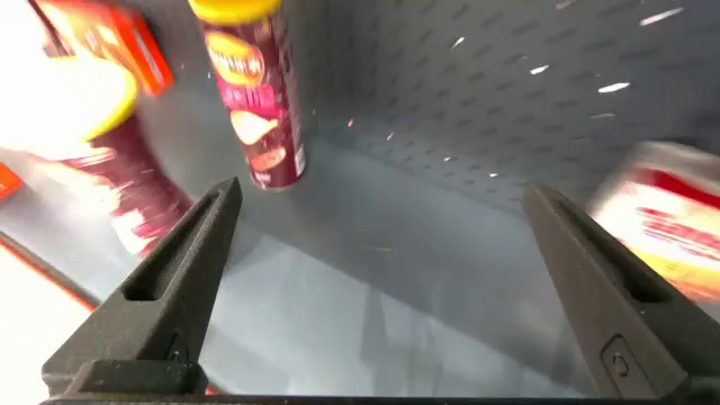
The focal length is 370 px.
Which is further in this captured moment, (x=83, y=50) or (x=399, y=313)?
(x=83, y=50)

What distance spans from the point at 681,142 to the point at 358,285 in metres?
0.303

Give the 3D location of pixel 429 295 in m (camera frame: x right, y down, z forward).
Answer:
(0.071, 0.093, 0.366)

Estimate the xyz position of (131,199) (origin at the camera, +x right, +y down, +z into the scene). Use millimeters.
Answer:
(-166, -2, 268)

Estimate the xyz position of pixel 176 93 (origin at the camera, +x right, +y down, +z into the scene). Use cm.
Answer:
(-28.5, -16.9, 57.2)

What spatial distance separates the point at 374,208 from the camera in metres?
0.434

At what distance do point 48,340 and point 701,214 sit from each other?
580 mm

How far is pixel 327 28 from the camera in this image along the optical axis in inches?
14.38

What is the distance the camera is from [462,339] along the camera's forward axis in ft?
1.111

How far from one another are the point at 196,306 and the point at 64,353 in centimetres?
2.7

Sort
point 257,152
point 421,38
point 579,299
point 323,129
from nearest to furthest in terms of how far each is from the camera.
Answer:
point 579,299 → point 421,38 → point 257,152 → point 323,129

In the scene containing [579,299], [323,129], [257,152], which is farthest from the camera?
[323,129]

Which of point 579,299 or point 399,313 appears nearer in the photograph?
point 579,299

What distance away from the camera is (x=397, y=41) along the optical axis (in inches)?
13.40

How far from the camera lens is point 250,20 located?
298mm

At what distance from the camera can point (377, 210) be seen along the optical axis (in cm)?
43.3

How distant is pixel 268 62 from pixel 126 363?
0.310m

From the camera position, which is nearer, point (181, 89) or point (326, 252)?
point (326, 252)

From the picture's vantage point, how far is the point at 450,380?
12.44 inches

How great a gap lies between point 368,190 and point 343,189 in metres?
0.030

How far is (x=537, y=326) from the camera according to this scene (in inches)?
13.64

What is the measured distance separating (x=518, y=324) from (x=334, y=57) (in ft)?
1.063

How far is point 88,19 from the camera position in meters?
0.460
